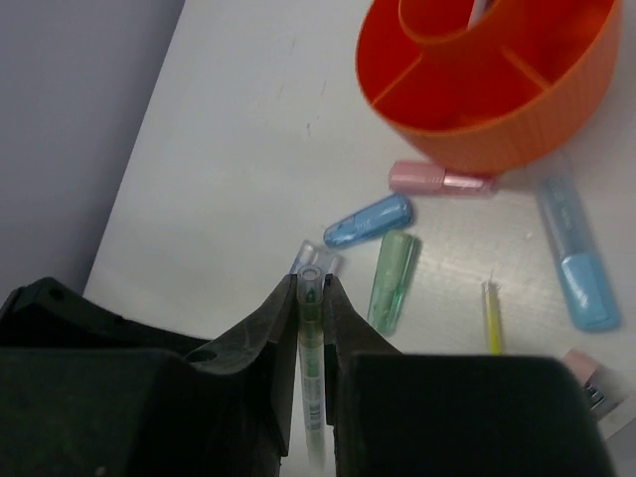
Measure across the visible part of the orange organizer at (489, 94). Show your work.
Actual size: about 14.5 cm
Edge pixels: (361, 86), (607, 86)
Apparent size = 607 - 361 = 246 px
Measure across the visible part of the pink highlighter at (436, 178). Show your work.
Actual size: about 8.1 cm
Edge pixels: (390, 176), (493, 182)
Apparent size = sqrt((493 - 390)^2 + (182 - 176)^2) = 103 px
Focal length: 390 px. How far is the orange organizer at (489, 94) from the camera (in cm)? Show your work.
Depth = focal length * actual size / apparent size = 390 * 14.5 / 246 = 23.0 cm
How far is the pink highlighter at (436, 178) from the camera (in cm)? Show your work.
Depth = focal length * actual size / apparent size = 390 * 8.1 / 103 = 30.7 cm
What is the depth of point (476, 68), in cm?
22.1
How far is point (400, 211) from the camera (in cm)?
31.4
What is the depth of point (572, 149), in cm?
26.2
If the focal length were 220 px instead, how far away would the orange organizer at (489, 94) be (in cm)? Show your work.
Depth = focal length * actual size / apparent size = 220 * 14.5 / 246 = 13.0 cm
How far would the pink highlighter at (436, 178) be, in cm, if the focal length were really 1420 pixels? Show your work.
Depth = focal length * actual size / apparent size = 1420 * 8.1 / 103 = 111.7 cm
